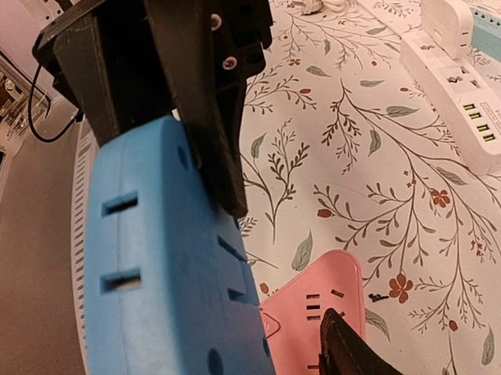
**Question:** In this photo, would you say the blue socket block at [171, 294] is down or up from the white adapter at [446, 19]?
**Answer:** down

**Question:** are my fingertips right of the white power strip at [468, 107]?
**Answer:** no

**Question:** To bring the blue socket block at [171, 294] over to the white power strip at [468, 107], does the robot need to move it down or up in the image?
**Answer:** up

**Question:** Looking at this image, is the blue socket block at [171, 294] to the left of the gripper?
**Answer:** yes

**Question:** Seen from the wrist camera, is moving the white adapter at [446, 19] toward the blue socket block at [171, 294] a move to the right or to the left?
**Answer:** left

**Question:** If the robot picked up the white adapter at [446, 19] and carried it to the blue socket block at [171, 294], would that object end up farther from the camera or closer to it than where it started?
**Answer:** closer

